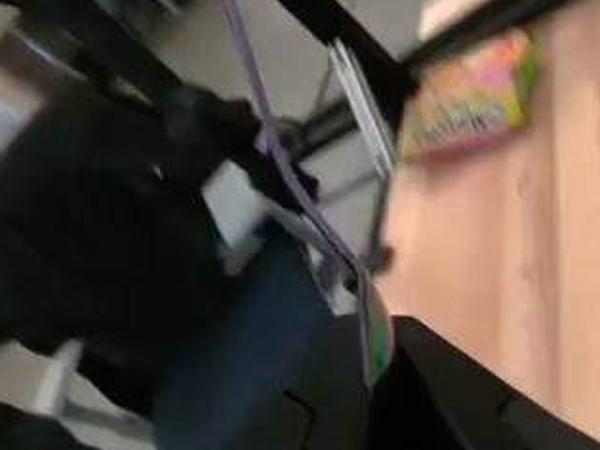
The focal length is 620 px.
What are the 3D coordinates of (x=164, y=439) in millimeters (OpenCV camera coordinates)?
(-286, 455, 1304)

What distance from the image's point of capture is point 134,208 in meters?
1.318

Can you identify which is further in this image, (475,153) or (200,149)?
(200,149)

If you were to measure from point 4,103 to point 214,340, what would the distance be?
13.290 ft

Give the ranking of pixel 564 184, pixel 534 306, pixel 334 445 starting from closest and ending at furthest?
1. pixel 334 445
2. pixel 534 306
3. pixel 564 184

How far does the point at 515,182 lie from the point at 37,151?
109.4 centimetres

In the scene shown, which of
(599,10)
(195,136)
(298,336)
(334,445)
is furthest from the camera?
(298,336)

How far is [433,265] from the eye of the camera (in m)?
0.514

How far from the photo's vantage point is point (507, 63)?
53.2 cm

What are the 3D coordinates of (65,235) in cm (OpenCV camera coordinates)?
(-49.3, 2.2, 130.7)

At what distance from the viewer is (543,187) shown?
18.40 inches

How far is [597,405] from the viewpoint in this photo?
33.8 centimetres

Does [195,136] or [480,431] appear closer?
[480,431]

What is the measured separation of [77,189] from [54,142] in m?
0.110

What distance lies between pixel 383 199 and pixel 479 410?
0.571 metres

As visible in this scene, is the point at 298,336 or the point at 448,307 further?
the point at 298,336

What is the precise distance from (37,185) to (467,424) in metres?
1.361

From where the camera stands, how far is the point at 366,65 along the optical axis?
0.687 metres

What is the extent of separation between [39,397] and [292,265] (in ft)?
1.917

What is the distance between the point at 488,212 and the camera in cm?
49.9

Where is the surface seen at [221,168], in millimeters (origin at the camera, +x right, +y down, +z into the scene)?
(-155, -112, 1241)

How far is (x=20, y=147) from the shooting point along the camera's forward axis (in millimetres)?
1321

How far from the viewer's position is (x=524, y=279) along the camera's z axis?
431 millimetres
